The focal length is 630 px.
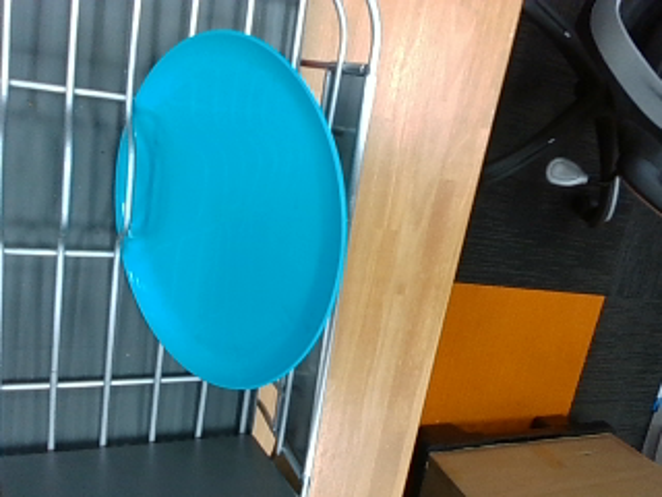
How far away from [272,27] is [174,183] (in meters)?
0.119

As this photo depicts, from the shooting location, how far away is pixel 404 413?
0.559 metres

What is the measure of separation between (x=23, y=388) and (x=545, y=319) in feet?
4.582

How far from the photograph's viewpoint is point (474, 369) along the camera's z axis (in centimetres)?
153.7

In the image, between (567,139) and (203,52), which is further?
(567,139)

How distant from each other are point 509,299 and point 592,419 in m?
0.520

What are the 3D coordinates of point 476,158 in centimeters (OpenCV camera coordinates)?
(11.0, -7.2, 51.4)

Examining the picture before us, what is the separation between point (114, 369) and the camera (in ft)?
1.318

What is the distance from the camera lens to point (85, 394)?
39.8 centimetres

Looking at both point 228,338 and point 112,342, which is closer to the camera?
point 228,338

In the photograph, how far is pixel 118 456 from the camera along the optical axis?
0.398m

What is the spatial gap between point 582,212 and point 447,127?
1.110 metres

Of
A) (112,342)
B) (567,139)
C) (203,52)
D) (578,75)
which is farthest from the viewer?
(567,139)

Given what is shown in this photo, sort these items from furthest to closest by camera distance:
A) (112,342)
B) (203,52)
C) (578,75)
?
(578,75), (112,342), (203,52)

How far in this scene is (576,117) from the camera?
1.277 metres

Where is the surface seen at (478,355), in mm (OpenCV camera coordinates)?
(331, 260, 1529)

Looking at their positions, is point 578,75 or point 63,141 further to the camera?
point 578,75

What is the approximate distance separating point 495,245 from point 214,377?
1208 millimetres

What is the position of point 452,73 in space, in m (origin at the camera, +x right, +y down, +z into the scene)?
(0.084, -0.132, 0.483)

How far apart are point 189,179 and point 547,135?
1.068m

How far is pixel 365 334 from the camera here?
0.518 metres

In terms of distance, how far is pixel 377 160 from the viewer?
1.571ft

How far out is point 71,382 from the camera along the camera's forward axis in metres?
0.392
